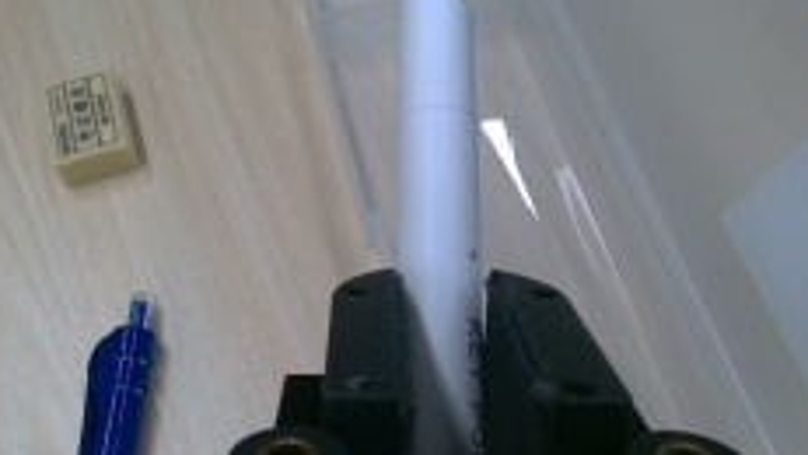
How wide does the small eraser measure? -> 23 millimeters
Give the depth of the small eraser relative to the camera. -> 221 millimeters
